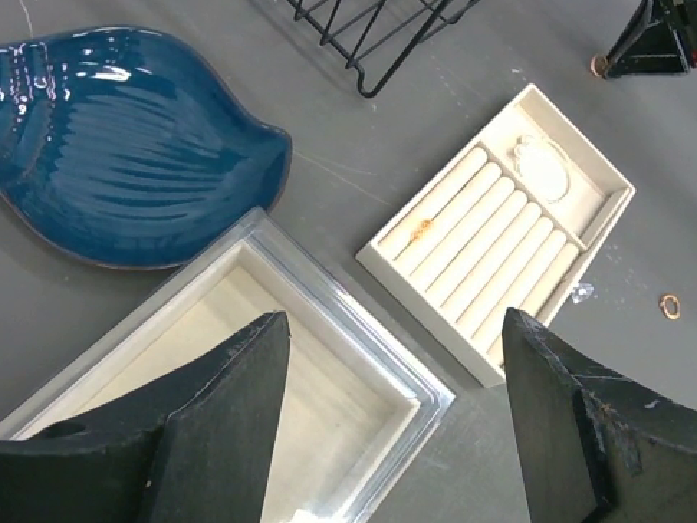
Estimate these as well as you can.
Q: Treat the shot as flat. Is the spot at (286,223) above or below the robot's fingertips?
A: The spot at (286,223) appears above the robot's fingertips in the shot.
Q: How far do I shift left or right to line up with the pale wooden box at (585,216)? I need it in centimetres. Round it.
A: That's 17 cm to the right.
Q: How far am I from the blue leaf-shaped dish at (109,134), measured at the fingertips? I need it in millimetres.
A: That's about 280 mm.
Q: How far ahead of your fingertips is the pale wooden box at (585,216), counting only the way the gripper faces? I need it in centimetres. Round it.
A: 26 cm in the pointing direction.
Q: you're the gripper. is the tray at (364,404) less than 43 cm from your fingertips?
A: Yep
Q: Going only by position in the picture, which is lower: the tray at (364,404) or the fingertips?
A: In the picture, the tray at (364,404) appears lower than the fingertips.
